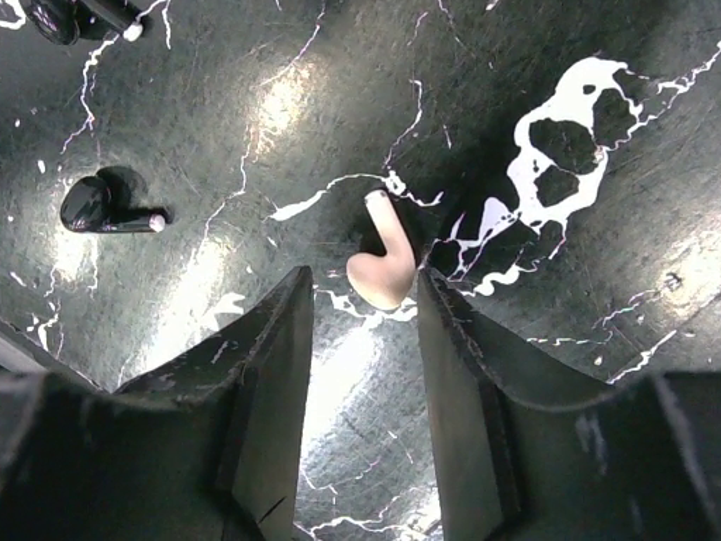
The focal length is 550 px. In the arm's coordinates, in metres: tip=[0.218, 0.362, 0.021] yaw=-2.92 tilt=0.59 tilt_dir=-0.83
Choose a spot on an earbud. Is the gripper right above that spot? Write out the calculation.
Earbud: pixel (62, 4)
Spot straight below the gripper: (362, 278)
Offset right in the picture ≈ -0.081 m
Offset up in the picture ≈ 0.071 m
Picture right, in the arm's axes = (cos(yaw), sin(yaw)) = (cos(-2.92), sin(-2.92)) = (-0.976, -0.220)
Picture up, in the arm's axes = (-sin(yaw), cos(yaw)) = (0.220, -0.976)
Move = offset right · picture right + offset up · picture up = -0.081 · (-0.976, -0.220) + 0.071 · (0.220, -0.976) = (0.095, -0.051) m
Target = tip + move = (0.218, 0.362) + (0.095, -0.051) = (0.313, 0.311) m
Distance to move = √(0.095² + (-0.051)²) = 0.108 m
Lined up (within 0.02 m)? 0.108 ≥ 0.02, so no
